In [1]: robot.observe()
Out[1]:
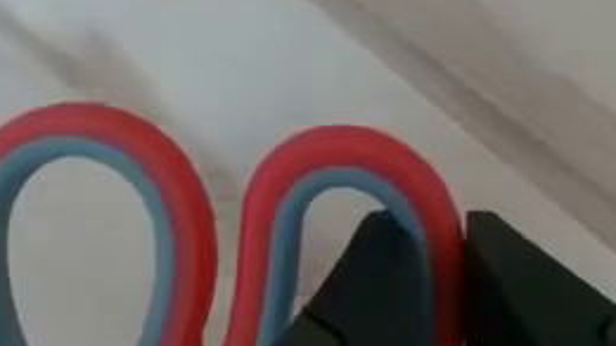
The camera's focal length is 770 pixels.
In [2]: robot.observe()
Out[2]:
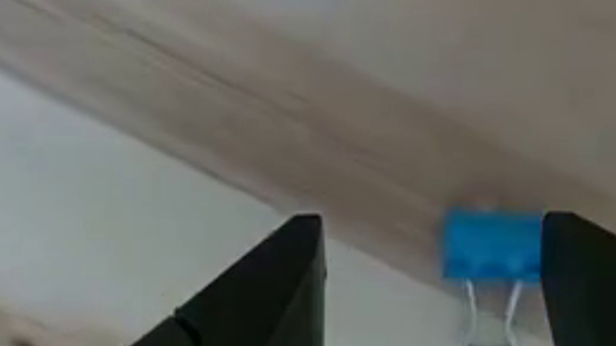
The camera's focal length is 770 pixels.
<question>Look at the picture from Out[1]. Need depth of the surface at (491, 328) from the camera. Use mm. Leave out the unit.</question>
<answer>81</answer>
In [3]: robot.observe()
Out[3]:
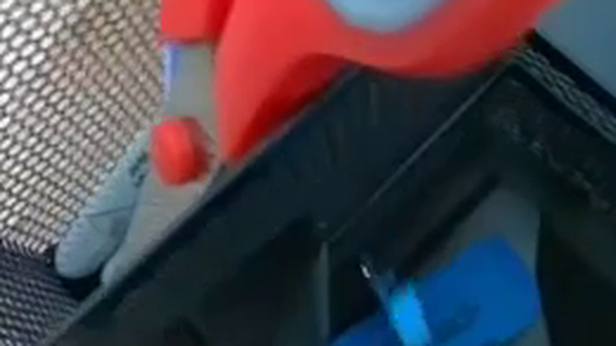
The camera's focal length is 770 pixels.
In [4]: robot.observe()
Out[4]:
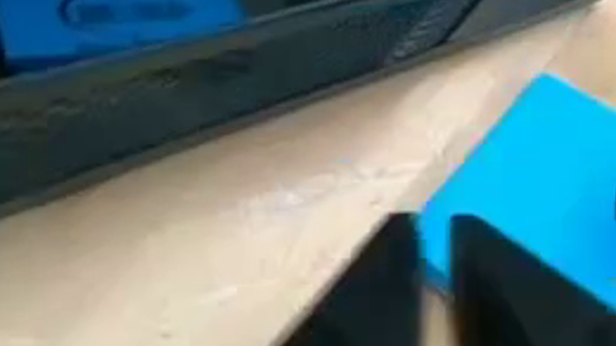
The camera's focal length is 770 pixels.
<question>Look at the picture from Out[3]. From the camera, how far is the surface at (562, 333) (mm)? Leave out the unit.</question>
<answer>95</answer>
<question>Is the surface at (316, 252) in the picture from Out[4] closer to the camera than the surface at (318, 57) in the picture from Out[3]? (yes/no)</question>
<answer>No</answer>
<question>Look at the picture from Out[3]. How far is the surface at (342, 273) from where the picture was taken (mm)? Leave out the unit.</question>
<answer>170</answer>
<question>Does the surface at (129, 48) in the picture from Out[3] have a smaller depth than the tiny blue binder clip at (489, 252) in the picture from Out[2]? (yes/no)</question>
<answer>No</answer>
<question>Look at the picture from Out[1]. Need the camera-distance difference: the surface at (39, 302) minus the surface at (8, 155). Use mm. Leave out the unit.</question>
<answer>63</answer>
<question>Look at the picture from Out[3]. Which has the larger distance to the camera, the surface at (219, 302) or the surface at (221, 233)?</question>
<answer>surface at (221, 233)</answer>
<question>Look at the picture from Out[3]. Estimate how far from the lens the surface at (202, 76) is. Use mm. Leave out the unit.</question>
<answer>105</answer>
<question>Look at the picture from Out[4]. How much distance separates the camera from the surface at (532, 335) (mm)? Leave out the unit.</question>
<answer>69</answer>
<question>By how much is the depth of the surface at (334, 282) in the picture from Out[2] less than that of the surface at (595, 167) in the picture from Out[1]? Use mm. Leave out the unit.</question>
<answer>20</answer>
